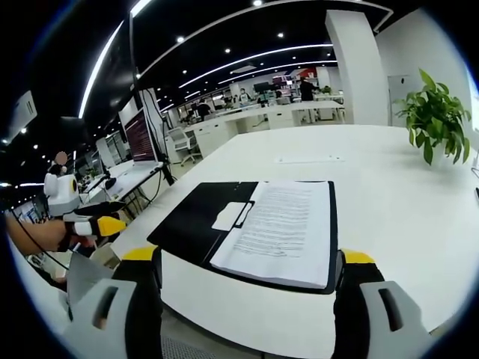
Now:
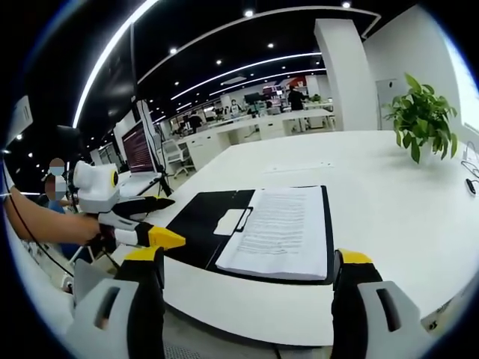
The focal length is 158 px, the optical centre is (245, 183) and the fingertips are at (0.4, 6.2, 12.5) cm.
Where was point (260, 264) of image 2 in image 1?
[257, 266]
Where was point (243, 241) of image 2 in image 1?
[241, 239]
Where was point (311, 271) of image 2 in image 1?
[311, 279]
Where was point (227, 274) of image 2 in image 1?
[223, 274]
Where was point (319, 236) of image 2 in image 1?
[322, 239]
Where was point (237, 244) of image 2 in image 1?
[234, 241]
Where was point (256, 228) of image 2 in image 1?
[256, 225]
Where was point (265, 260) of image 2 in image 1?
[263, 262]
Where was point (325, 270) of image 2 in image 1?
[325, 278]
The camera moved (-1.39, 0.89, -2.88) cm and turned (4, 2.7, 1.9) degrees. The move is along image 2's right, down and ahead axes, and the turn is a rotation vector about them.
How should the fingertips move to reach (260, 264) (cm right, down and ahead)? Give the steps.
In image 1: (257, 266)
Lens distortion: small
Corrected for the turn = (257, 266) rotated by (-4, -2.7, -1.9) degrees = (253, 280)
Disparity in y = 280 - 264 = 16 px
Pixels from centre = 280 - 183 = 97 px
Depth = (focal length * move down - pixels from centre * move ahead) / disparity = (158 * 0.89 - 97 * (-2.88)) / 16 = (140.62 - (-279.36)) / 16 = 419.98 / 16 = 26.2 cm
Right of the camera ≈ 2.7 cm
Down from the camera ≈ 14.9 cm
From the fingertips = (right, down, depth) - fingertips = (2.7, 14.9, 26.2) - (0.4, 6.2, 12.5) = (2.3, 8.7, 13.7) cm
If I closed now, would that point be between the fingertips? no
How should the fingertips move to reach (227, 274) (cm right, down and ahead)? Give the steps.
In image 1: (223, 274)
Lens distortion: large, but it has little effect on this depth
Corrected for the turn = (223, 274) rotated by (-4, -2.7, -1.9) degrees = (218, 291)
Disparity in y = 291 - 274 = 17 px
Pixels from centre = 291 - 183 = 108 px
Depth = (focal length * move down - pixels from centre * move ahead) / disparity = (158 * 0.89 - 108 * (-2.88)) / 17 = (140.62 - (-311.04)) / 17 = 451.66 / 17 = 26.6 cm
Right of the camera ≈ -3.4 cm
Down from the camera ≈ 17.6 cm
From the fingertips = (right, down, depth) - fingertips = (-3.4, 17.6, 26.6) - (0.4, 6.2, 12.5) = (-3.8, 11.4, 14.1) cm
If I closed now, would that point be between the fingertips? no
